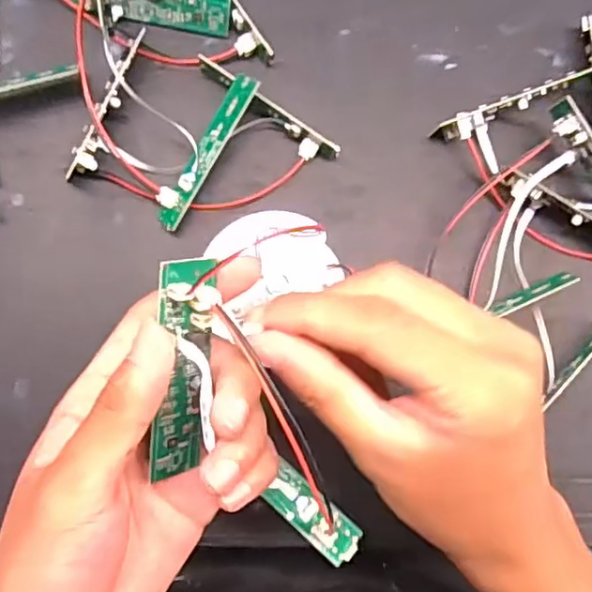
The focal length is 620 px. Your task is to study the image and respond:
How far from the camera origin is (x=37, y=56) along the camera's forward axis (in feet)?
1.08

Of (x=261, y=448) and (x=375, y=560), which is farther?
(x=375, y=560)

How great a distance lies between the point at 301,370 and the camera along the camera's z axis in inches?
7.87

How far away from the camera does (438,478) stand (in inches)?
7.90

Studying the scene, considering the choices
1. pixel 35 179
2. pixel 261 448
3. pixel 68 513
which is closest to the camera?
pixel 68 513

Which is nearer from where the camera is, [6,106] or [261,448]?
[261,448]

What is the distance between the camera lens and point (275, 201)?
1.078ft

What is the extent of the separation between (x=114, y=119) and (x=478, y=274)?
20.6cm

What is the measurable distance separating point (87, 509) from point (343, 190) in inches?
8.26

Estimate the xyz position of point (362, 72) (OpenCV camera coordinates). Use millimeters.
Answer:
(35, -118, 341)

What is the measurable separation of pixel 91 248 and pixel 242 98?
0.11 meters

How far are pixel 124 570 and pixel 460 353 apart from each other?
0.466 ft

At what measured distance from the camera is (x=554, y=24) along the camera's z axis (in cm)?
34.7

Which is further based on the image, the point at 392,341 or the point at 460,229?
the point at 460,229

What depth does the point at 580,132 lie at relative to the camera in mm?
312

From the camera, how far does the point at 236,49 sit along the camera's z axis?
1.074ft

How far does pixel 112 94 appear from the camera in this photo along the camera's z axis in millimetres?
311

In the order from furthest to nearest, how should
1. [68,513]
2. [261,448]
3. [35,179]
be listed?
[35,179], [261,448], [68,513]

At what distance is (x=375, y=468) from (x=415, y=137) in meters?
0.20

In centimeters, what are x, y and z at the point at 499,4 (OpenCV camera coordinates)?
(10.8, -15.4, 34.6)

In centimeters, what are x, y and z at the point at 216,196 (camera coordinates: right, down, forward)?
(-4.2, -5.2, 32.9)

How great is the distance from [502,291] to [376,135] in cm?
10.5

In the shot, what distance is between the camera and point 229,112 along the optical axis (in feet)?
1.02
